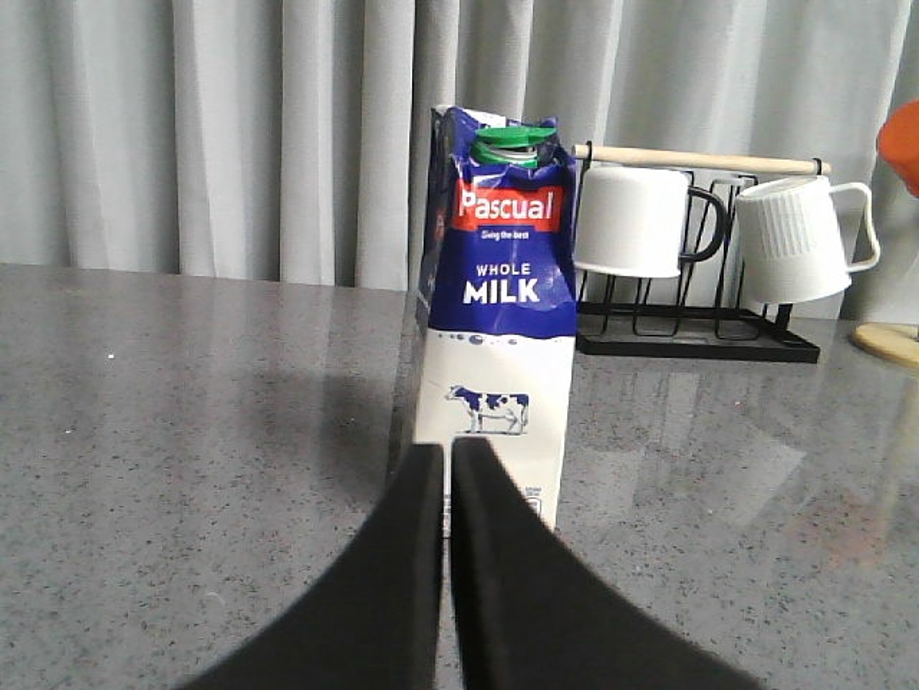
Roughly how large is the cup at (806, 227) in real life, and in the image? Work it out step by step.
True size ≈ 10.3 cm
Opposite edges: (801, 178), (815, 298)
Apparent size = sqrt((815 - 801)^2 + (298 - 178)^2) = 121 px
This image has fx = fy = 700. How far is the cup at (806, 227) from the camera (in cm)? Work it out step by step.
Depth = focal length * true size / apparent size = 700 * 10.3 / 121 = 59.6 cm
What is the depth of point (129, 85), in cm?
73.3
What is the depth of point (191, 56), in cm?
70.6
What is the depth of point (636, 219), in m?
0.576
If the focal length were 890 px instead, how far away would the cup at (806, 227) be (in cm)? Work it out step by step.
Depth = focal length * true size / apparent size = 890 * 10.3 / 121 = 75.8 cm
